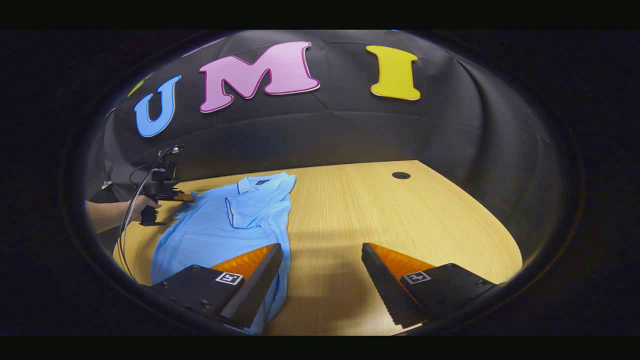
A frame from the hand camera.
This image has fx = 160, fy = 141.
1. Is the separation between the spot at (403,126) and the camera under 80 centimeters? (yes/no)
yes
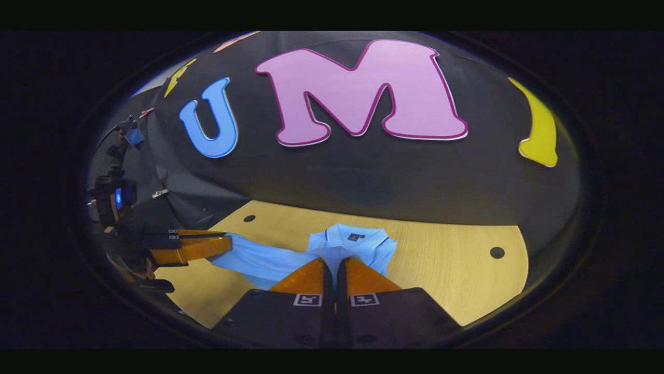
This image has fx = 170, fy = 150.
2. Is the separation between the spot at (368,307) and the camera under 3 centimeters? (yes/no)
no
